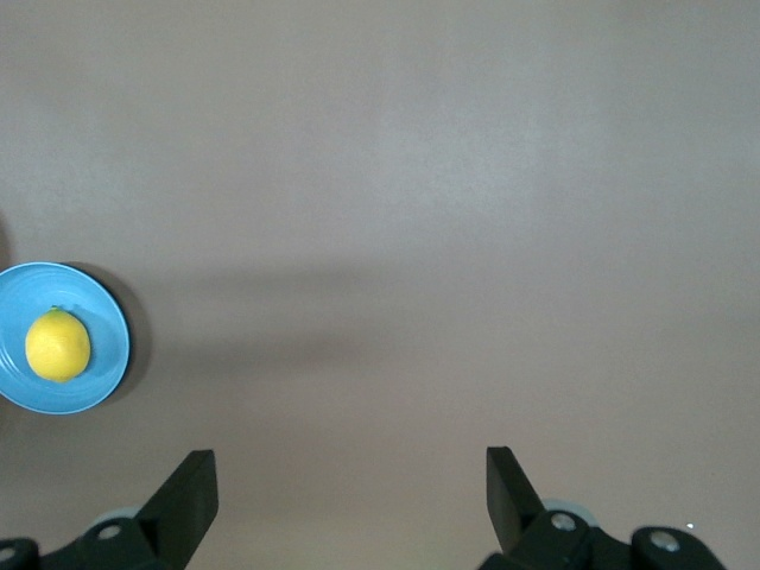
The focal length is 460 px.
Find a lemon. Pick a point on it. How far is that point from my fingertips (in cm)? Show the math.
Where the fingertips would meet: pixel (352, 454), depth ≈ 16.4 cm
Lemon: pixel (56, 337), depth ≈ 54.1 cm
Ahead = object depth − fingertip depth = 54.1 − 16.4 = 37.7 cm
Right of the fingertips ≈ -37.7 cm
Down from the fingertips ≈ 0.1 cm
Total distance = √(ahead² + right² + down²) = √(37.7² + (-37.7)² + 0.1²) = 53.3 cm
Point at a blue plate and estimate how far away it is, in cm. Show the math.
Location: (32, 287)
Edge pixels: (64, 265), (64, 413)
Apparent size = 413 − 265 = 148 px
Physical size ≈ 19.4 cm
Depth = focal length × physical size ÷ apparent size = 460 × 19.4 ÷ 148 = 60.3 cm
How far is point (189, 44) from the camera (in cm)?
54.3
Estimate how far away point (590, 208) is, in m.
0.57
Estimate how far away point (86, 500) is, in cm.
63.3
